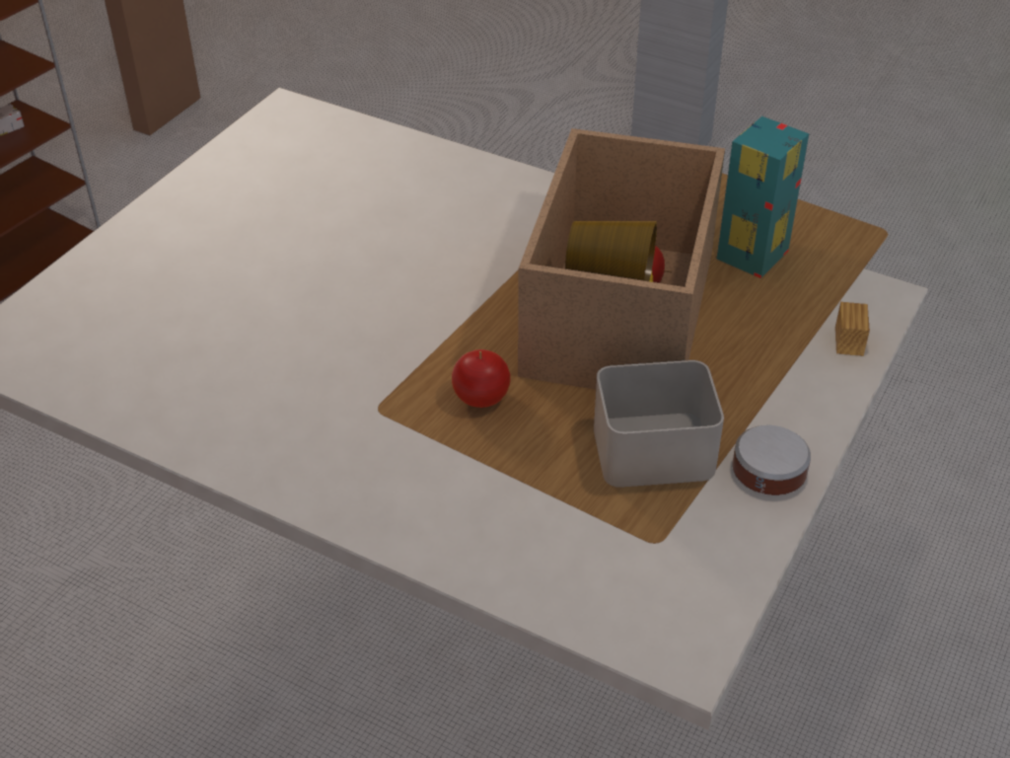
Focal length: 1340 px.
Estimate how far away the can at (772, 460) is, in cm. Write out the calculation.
Real span ≈ 8.3 cm
Endpoints: (733, 452), (808, 468)
Apparent span = √((808 - 733)² + (468 - 452)²) = 77 px
Distance = focal length × real span / apparent span = 1340 × 8.3 / 77 = 144.4 cm
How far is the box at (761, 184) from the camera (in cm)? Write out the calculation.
Real span ≈ 20.2 cm
Endpoints: (746, 271), (773, 120)
Apparent span = √((773 - 746)² + (271 - 120)²) = 153 px
Distance = focal length × real span / apparent span = 1340 × 20.2 / 153 = 176.9 cm
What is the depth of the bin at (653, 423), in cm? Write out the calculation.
Real span ≈ 14.6 cm
Endpoints: (593, 427), (723, 419)
Apparent span = √((723 - 593)² + (427 - 419)²) = 130 px
Distance = focal length × real span / apparent span = 1340 × 14.6 / 130 = 150.5 cm
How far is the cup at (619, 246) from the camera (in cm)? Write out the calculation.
Real span ≈ 10.3 cm
Endpoints: (569, 239), (653, 251)
Apparent span = √((653 - 569)² + (251 - 239)²) = 85 px
Distance = focal length × real span / apparent span = 1340 × 10.3 / 85 = 162.4 cm
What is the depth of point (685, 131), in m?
3.355
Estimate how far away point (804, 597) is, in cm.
237.7
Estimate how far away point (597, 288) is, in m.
1.525
